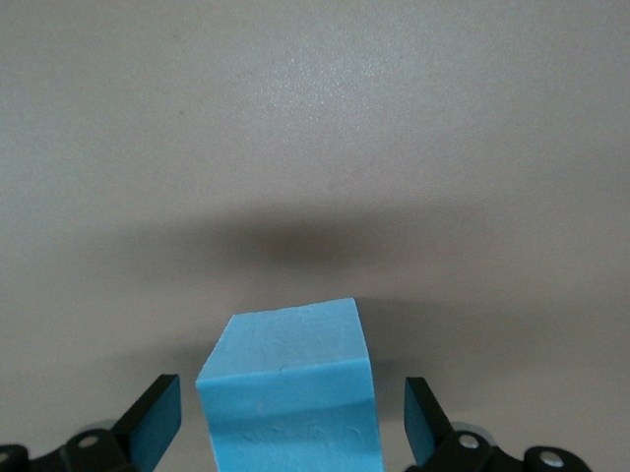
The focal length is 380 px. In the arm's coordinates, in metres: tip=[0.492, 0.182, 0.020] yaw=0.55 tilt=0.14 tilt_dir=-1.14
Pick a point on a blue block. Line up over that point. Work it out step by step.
Blue block: pixel (287, 394)
Where the gripper would land: (294, 384)
Error right in the picture ≈ 0.001 m
Error up in the picture ≈ 0.021 m (measured parallel to the ground, though from here the point appears below the landing spot)
Picture right, in the arm's axes = (cos(yaw), sin(yaw)) = (cos(0.55), sin(0.55)) = (0.853, 0.523)
Picture up, in the arm's axes = (-sin(yaw), cos(yaw)) = (-0.523, 0.853)
Move = error right × picture right + error up × picture up = 0.001 × (0.853, 0.523) + 0.021 × (-0.523, 0.853) = (-0.010, 0.018) m
New position = tip + move = (0.492, 0.182) + (-0.010, 0.018) = (0.482, 0.200) m
Length of the move = √((-0.010)² + 0.018²) = 0.021 m
Lined up before moving (within 0.02 m)? 0.021 ≥ 0.02, so no
